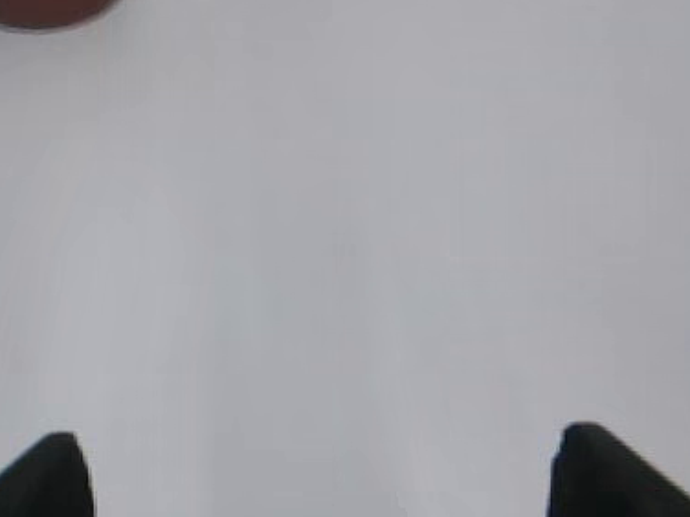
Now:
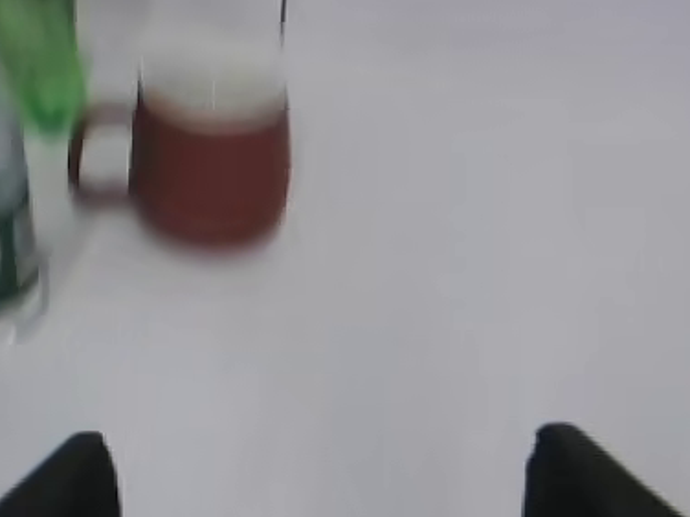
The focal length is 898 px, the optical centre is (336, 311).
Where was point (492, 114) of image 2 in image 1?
out of view
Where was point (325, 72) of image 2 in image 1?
out of view
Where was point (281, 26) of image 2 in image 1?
out of view
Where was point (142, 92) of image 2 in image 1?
out of view
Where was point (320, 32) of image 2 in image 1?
out of view
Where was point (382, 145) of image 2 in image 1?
out of view
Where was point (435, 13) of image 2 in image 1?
out of view
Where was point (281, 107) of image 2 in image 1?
out of view
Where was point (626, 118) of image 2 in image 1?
out of view
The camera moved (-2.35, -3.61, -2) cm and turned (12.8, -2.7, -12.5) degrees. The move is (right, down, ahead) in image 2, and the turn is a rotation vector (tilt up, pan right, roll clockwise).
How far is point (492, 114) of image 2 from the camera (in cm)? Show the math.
In image 1: out of view, so can't triangulate
Depth ≈ 62.8 cm
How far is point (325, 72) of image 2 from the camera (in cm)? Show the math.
In image 1: out of view, so can't triangulate
Depth ≈ 64.2 cm
